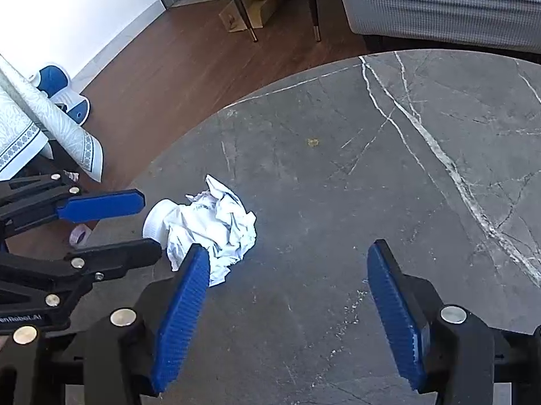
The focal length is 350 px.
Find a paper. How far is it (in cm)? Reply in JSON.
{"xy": [216, 231], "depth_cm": 17.5}
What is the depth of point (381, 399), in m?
0.12
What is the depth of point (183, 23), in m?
1.86
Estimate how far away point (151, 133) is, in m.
1.23
